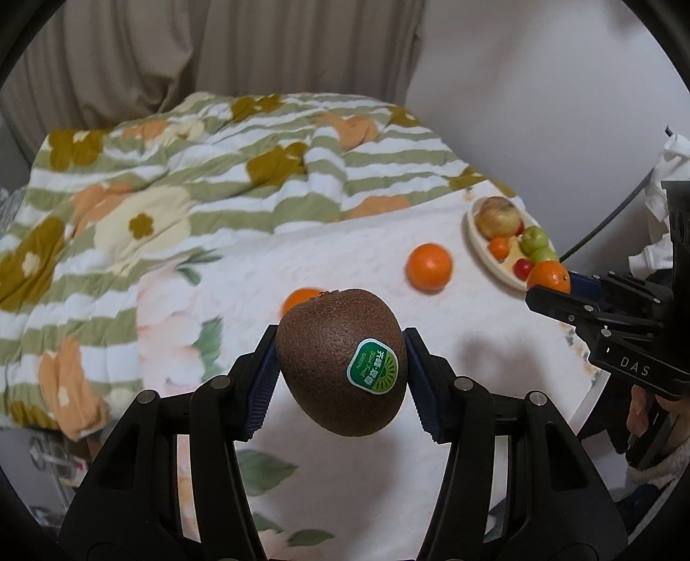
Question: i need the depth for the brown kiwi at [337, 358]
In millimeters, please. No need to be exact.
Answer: 85

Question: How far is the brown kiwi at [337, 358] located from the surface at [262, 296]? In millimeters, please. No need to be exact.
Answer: 213

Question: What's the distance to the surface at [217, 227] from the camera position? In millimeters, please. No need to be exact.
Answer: 542

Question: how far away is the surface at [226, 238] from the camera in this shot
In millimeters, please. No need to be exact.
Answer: 521

